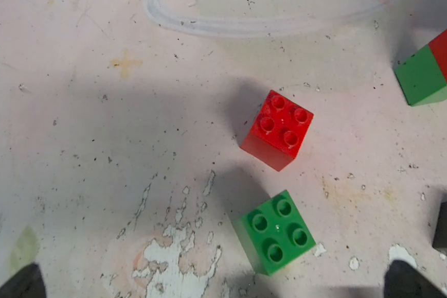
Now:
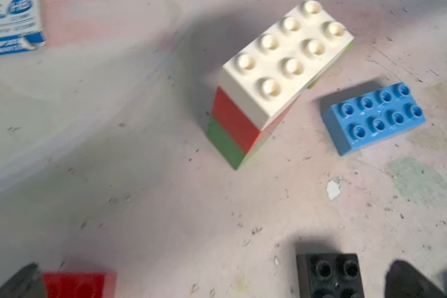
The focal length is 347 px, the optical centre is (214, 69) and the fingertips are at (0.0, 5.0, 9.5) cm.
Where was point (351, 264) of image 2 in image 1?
out of view
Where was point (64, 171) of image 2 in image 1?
[277, 46]
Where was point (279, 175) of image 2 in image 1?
[446, 138]
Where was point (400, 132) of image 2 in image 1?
out of view
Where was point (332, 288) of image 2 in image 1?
out of view
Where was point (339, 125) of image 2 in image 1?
out of view
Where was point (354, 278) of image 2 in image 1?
out of view
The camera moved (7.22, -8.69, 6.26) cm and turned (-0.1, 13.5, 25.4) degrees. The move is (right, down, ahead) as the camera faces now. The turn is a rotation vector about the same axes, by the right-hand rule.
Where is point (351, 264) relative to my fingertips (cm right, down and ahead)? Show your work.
Match in image 1: out of view, so can't triangulate
Depth by eye ≈ 20.0 cm
Right of the camera ≈ 7.9 cm
Down from the camera ≈ 10.5 cm
From the fingertips = (right, down, depth) − fingertips = (7.9, 10.5, 20.0) − (0.0, 5.0, 9.5) = (7.9, 5.5, 10.5) cm
Between the fingers? no
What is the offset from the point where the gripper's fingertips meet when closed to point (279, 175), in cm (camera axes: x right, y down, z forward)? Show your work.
Match in image 1: (446, 138)
Lens distortion: small
Without the rotation = (446, 138) rotated by (0.1, -13.5, -25.4) degrees = (350, 52)
Shift in y = 52 − 175 = -123 px
Pixels from centre = 52 − 69 = -17 px
Depth = (focal length × move down − pixels from centre × move ahead) / shift = (347 × (-8.69) − (-17) × 6.26) / (-123) = (-3015.43 − (-106.42)) / (-123) = -2909.01 / (-123) = 23.7 cm
Right of the camera ≈ 4.4 cm
Down from the camera ≈ 6.8 cm
From the fingertips = (right, down, depth) − fingertips = (4.4, 6.8, 23.7) − (0.0, 5.0, 9.5) = (4.4, 1.8, 14.2) cm
Between the fingers? no
